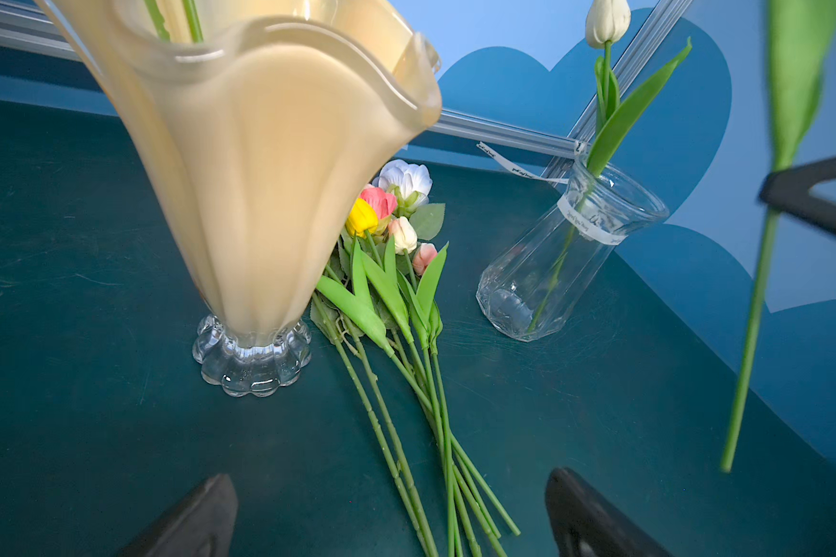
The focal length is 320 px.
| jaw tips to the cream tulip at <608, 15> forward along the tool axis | 28.0 centimeters |
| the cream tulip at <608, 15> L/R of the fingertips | right |
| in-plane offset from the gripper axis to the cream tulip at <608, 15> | 18.5 centimeters right, then 15.8 centimeters up |
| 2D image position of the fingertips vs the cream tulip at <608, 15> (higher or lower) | lower |
